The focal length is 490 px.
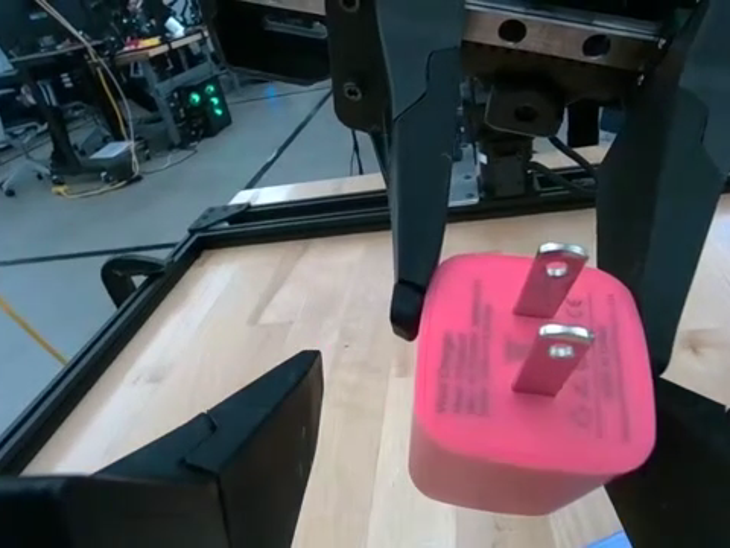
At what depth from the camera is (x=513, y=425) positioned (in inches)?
2.54

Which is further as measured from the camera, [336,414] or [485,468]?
[336,414]

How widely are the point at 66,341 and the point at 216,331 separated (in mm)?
2015

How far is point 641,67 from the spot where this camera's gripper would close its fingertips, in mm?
87

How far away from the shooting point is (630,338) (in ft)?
0.230

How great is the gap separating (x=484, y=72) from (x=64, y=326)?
98.06 inches

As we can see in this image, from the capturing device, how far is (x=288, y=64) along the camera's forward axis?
0.484ft

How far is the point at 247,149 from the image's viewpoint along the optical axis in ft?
13.128

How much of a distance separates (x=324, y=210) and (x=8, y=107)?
4.454 m

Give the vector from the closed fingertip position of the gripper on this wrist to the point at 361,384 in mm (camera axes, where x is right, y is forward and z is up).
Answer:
(-19, 243, -58)

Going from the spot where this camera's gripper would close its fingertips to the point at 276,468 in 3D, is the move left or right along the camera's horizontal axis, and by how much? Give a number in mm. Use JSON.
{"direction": "left", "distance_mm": 31}

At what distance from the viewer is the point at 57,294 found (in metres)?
2.505

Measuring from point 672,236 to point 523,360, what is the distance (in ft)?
0.123

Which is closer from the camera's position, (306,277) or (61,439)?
(61,439)

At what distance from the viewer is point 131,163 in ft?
12.573

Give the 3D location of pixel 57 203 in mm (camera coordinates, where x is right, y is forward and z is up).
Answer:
(-2247, 3731, 517)

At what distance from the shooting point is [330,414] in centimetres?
33.4

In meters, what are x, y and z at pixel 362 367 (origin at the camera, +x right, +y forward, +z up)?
(-0.001, 0.366, -0.069)

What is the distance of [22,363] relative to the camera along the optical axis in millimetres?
2035

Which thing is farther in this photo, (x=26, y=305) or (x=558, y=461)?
(x=26, y=305)

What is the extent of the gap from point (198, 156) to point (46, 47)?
47.72 inches

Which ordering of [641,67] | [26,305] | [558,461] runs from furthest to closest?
[26,305] > [641,67] > [558,461]

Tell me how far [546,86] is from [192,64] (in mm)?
5128

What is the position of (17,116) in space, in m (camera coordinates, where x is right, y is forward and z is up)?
(-2.711, 4.008, 1.231)

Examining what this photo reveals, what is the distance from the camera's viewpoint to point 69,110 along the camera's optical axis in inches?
158.32

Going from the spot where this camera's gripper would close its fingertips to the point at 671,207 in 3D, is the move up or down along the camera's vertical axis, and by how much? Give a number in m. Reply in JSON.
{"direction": "up", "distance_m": 0.032}

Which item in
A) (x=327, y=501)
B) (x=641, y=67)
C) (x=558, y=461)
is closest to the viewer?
(x=558, y=461)
